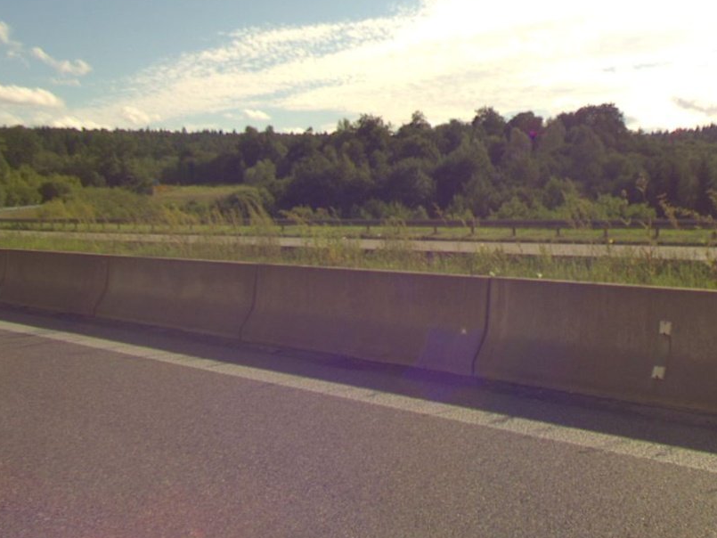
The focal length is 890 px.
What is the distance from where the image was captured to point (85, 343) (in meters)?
10.7

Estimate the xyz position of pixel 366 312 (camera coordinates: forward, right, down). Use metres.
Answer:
(8.97, 0.10, 0.41)

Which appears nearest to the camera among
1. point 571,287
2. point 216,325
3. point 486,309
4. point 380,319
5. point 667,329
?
point 667,329

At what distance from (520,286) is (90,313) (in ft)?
24.4

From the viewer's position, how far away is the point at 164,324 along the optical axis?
1148cm

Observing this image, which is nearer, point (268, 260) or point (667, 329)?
point (667, 329)

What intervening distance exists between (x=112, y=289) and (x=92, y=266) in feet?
2.46

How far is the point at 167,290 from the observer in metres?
11.8

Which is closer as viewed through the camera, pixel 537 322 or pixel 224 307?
pixel 537 322

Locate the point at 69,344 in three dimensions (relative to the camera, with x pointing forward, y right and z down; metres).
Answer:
(10.60, -3.22, 0.80)

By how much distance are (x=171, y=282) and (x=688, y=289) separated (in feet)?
23.0

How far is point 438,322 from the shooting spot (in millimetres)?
8274

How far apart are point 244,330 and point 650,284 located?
4.94m

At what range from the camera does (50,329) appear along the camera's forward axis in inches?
472

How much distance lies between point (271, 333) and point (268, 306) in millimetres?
423

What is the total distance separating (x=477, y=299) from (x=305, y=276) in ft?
7.97

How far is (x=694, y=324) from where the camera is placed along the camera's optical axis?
636cm

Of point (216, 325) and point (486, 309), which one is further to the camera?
point (216, 325)

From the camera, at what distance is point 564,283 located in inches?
298

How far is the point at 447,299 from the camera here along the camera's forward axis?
8.21 metres

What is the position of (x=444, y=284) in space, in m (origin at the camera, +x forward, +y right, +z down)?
(8.24, 0.80, 0.14)

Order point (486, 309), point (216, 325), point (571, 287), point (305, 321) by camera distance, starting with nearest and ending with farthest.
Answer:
1. point (571, 287)
2. point (486, 309)
3. point (305, 321)
4. point (216, 325)

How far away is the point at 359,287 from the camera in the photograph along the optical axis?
9.08m
